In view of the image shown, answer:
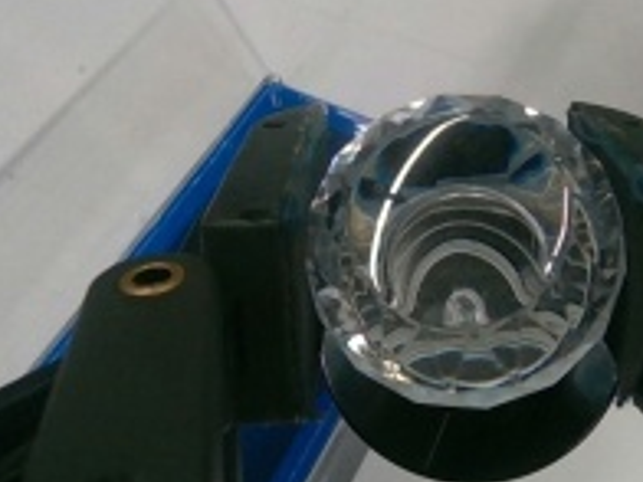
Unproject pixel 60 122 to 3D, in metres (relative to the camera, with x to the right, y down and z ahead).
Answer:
(-0.097, -0.045, 0.279)

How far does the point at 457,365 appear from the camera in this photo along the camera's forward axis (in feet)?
0.269

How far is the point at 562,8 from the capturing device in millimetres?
283

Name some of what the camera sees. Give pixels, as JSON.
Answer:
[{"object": "faceted clear crystal knob", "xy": [467, 250]}, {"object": "round black stamp", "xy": [474, 427]}]

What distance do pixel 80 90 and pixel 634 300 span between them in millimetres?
245

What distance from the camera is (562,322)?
0.272ft

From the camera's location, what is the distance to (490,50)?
0.902 feet

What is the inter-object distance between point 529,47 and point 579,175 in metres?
0.205

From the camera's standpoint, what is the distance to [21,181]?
0.267 meters

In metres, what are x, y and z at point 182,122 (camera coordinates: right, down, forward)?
(-0.051, -0.045, 0.274)

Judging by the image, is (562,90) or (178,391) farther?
(562,90)

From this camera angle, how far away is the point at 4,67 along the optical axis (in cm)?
20.5

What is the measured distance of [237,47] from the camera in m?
0.290

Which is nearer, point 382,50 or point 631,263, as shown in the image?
point 631,263

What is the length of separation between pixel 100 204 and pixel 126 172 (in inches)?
0.60

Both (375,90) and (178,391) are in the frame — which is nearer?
(178,391)

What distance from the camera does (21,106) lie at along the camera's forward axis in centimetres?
26.3
